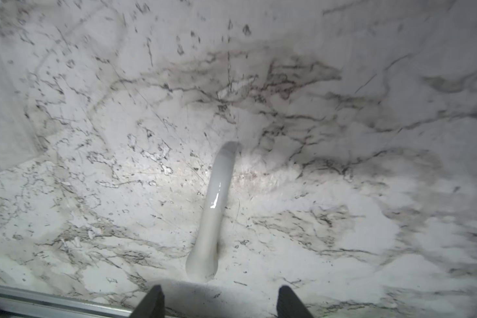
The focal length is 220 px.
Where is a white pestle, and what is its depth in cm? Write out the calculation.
Pixel: (215, 206)
Endpoints: (198, 282), (222, 144)
Size in the image = √((222 - 198)² + (282 - 144)²) = 140 px
Actual size ≈ 9.5 cm
Distance = focal length × actual size / size in the image = 220 × 9.5 / 140 = 14.9 cm
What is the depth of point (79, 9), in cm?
12.3
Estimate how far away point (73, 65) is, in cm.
13.6
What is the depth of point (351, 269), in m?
0.17
